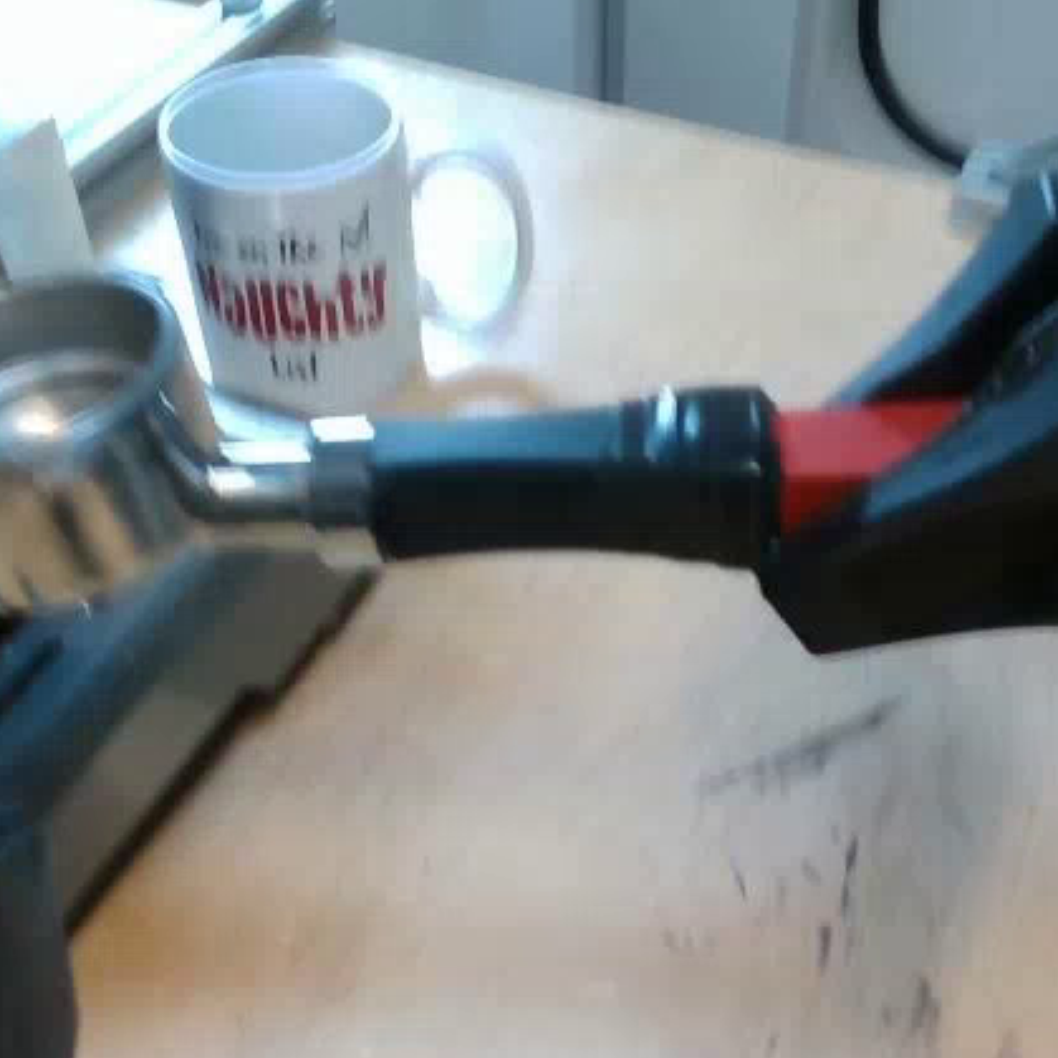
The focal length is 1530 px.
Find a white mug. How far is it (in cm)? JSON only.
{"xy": [296, 183], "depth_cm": 48.8}
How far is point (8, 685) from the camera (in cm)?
39.2
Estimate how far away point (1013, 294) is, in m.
0.25
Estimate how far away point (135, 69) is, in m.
0.69
